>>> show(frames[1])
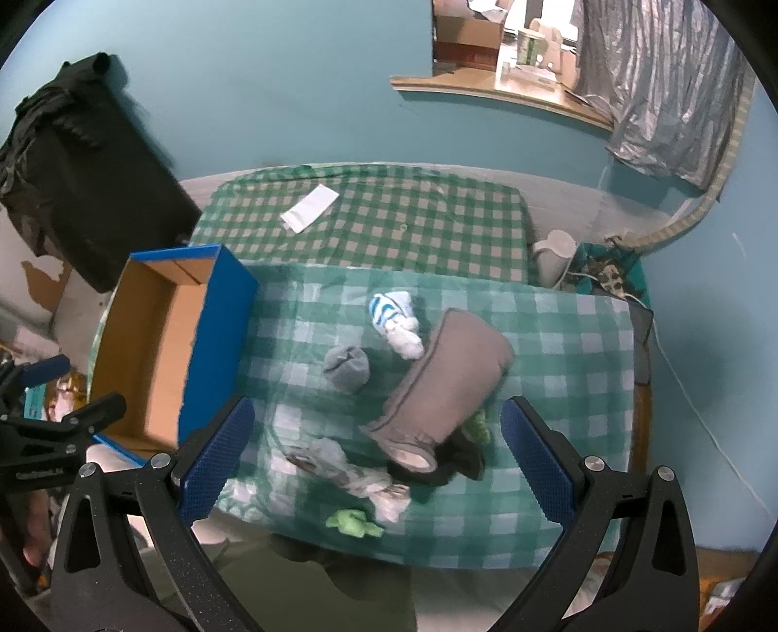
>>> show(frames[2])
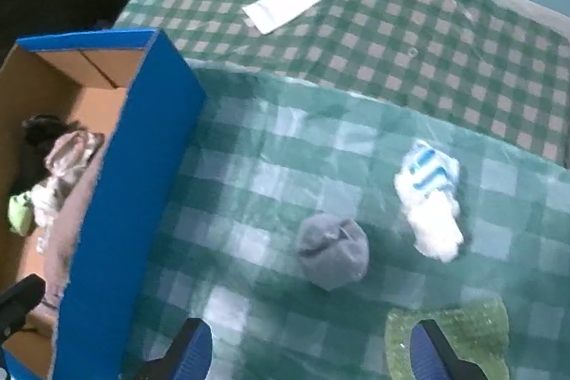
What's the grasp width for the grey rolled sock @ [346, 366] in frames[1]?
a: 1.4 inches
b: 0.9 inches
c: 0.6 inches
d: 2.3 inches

d

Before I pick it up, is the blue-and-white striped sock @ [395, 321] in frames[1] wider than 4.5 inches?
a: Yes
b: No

b

